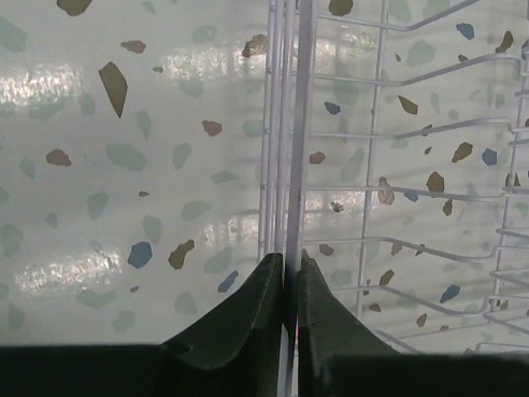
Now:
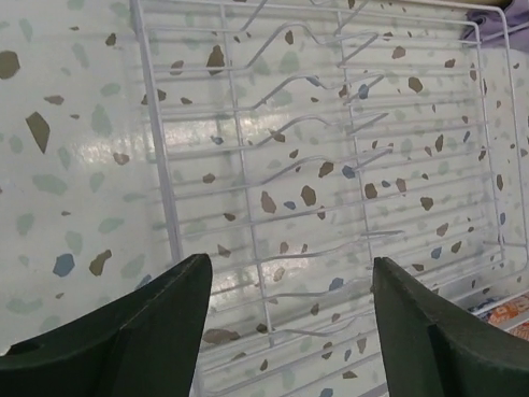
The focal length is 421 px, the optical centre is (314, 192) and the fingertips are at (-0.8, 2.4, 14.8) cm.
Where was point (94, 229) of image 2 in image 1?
[175, 215]
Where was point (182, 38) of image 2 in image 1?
out of view
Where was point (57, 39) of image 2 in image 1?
out of view
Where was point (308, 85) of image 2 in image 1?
[458, 38]
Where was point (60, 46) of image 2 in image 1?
out of view
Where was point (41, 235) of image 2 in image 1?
[115, 218]
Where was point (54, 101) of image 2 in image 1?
[133, 48]
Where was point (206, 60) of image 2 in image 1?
out of view
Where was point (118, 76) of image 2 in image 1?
[215, 16]
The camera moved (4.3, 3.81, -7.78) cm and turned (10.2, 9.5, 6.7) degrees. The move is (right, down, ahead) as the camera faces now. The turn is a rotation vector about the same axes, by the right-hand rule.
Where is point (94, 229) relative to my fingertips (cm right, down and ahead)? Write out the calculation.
In image 1: (175, 215)
Lens distortion: small
With the camera's turn undone = (175, 215) rotated by (-10.2, -9.5, -6.7) degrees = (95, 319)
Disparity in y = 319 - 229 = 90 px
Pixels from centre = 319 - 192 = 127 px
Depth = (focal length * move down - pixels from centre * move ahead) / disparity = (421 * 3.81 - 127 * (-7.78)) / 90 = (1604.01 - (-988.06)) / 90 = 2592.07 / 90 = 28.8 cm
Right of the camera: about -15.2 cm
Down from the camera: about 2.6 cm
From the fingertips = (right, down, depth) - fingertips = (-15.2, 2.6, 28.8) - (-0.8, 2.4, 14.8) = (-14.4, 0.2, 14.0) cm
If I closed now, would that point be between the fingertips? no
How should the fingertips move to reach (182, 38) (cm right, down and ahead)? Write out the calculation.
In image 1: out of view, so can't triangulate
Depth: about 32.4 cm
Right of the camera: about -10.3 cm
Down from the camera: about -12.0 cm
From the fingertips = (right, down, depth) - fingertips = (-10.3, -12.0, 32.4) - (-0.8, 2.4, 14.8) = (-9.5, -14.4, 17.6) cm
If I closed now, would that point be between the fingertips? no
